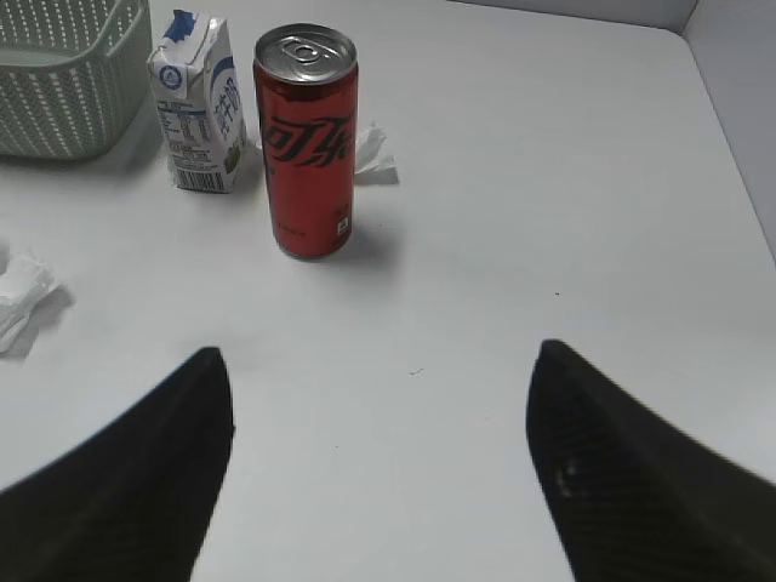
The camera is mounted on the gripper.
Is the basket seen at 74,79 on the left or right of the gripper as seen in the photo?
My answer: left.
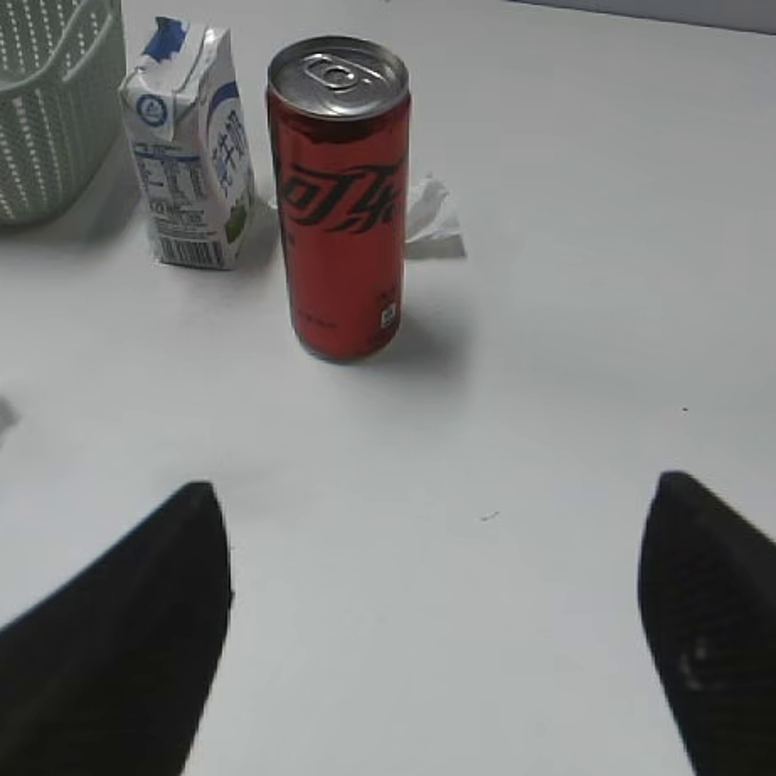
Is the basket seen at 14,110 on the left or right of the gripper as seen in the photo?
My answer: left.
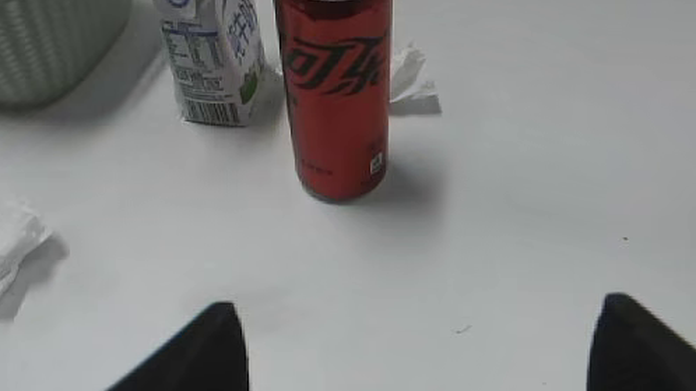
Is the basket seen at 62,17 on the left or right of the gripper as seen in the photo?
My answer: left.
